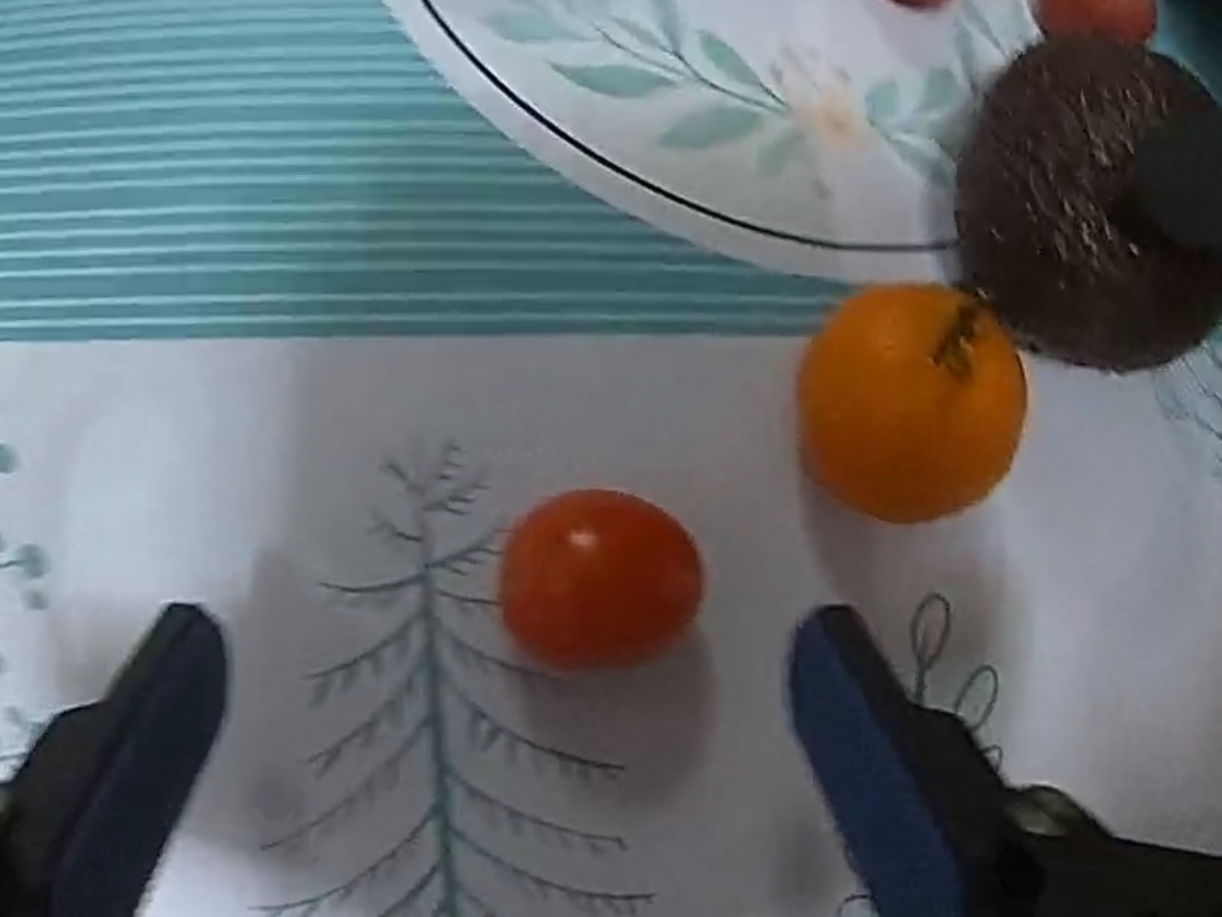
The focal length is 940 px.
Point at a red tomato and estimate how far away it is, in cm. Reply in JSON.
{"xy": [600, 577], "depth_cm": 12.3}
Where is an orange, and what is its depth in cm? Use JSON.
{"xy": [910, 400], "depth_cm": 12.8}
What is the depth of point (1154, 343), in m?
0.130
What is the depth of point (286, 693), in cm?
13.5
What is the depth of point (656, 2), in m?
0.178
